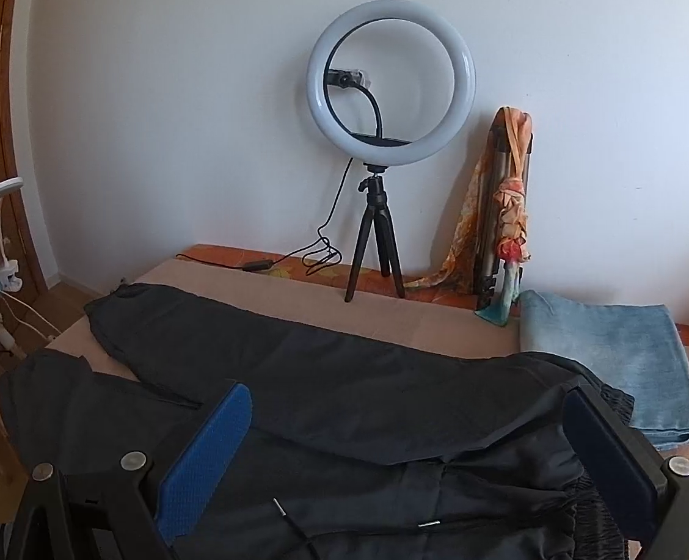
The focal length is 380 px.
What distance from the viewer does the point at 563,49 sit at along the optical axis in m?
0.404

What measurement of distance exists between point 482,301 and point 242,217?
510 mm

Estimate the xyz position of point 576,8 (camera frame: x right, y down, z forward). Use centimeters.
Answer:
(31.5, -39.4, 36.2)

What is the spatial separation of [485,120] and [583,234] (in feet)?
0.802

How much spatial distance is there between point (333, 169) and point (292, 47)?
0.237 metres

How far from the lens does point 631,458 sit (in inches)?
2.36

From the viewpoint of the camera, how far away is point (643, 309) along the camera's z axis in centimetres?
43.9

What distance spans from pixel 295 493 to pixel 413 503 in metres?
0.107

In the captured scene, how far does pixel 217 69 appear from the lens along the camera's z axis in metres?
0.638

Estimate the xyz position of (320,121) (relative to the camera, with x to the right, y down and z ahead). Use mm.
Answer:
(-40, -225, 511)

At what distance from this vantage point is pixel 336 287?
2.117 feet

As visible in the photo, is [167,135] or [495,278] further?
[167,135]

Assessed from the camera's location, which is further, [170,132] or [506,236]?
[170,132]

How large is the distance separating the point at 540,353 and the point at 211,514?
0.402 m

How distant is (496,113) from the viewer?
1.521 ft

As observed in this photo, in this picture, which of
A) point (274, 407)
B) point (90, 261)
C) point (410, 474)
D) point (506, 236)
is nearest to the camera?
point (410, 474)

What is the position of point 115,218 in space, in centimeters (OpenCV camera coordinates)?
(-69.3, -17.4, 97.1)

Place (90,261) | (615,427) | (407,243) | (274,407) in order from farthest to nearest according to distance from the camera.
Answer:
(90,261)
(407,243)
(274,407)
(615,427)

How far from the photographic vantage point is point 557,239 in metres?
0.542

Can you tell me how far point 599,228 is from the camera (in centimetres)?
50.4

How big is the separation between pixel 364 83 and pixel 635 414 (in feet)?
1.921

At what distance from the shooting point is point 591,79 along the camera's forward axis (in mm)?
406

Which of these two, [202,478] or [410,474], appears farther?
[410,474]
